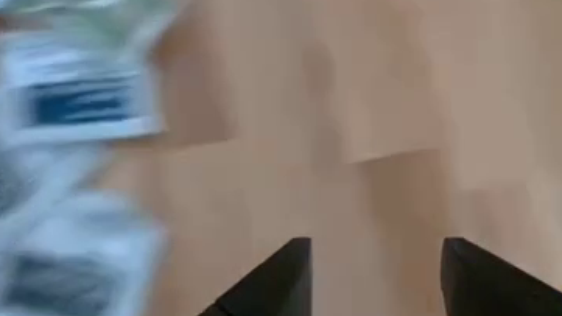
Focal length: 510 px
The surface at 323,87 sits 210 mm from the camera.
The z-distance from the camera to the surface at 45,89 is 195 mm.
From the viewpoint of this photo, the surface at 486,301 is 77 mm away.
